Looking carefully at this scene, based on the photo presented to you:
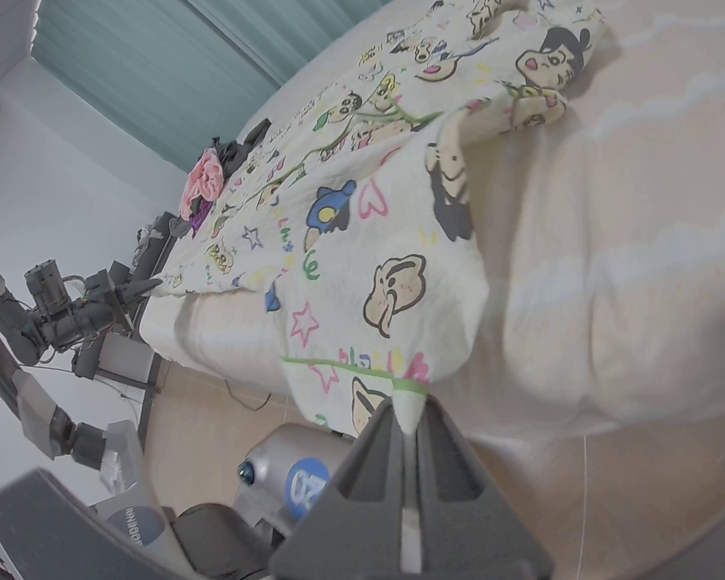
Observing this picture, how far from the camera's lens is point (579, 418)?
0.288ft

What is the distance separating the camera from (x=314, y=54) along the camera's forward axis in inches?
49.65

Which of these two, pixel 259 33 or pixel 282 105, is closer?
pixel 282 105

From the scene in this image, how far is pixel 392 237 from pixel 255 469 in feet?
1.607

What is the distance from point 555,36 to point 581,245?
0.120 m

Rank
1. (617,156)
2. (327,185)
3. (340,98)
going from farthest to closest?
(340,98) > (327,185) > (617,156)

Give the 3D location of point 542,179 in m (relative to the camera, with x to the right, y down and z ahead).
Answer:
(0.079, -0.048, 0.095)

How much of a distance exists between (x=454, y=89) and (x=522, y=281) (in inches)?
4.37

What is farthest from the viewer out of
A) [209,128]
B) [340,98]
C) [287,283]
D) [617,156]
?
[209,128]

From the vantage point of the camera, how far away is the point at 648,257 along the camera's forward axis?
2.45 inches

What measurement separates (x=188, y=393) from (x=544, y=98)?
1.984m

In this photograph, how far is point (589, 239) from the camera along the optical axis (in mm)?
79

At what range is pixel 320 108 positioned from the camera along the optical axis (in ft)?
1.134

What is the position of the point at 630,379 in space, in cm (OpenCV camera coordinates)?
(9.7, 3.7, 6.7)

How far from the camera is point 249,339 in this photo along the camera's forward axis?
22.4cm

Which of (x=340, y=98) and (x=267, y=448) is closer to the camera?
(x=340, y=98)

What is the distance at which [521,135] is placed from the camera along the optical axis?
0.355 ft

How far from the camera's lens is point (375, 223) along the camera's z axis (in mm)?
117

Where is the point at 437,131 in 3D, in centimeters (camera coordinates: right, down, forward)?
(2.9, -6.3, 9.1)

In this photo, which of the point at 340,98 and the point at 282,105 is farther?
the point at 282,105

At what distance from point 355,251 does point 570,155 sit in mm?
114

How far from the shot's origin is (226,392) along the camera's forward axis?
1.154 meters

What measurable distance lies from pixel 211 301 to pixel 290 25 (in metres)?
1.732
